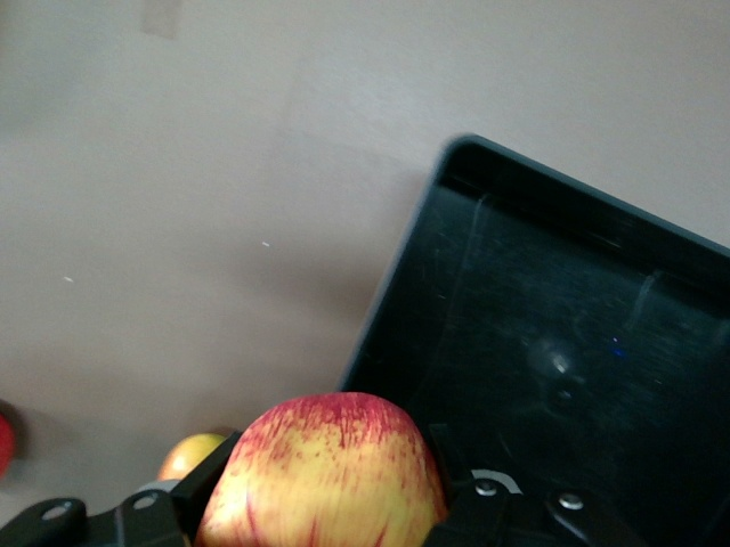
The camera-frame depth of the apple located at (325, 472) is 11 centimetres.
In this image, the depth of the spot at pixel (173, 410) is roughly 33 centimetres.
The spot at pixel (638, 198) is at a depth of 29 centimetres.
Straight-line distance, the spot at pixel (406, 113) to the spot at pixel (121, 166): 20 centimetres.
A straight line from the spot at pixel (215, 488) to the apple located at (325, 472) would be 3 centimetres long.
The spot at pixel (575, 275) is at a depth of 30 centimetres.
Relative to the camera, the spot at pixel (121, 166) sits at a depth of 30 centimetres.
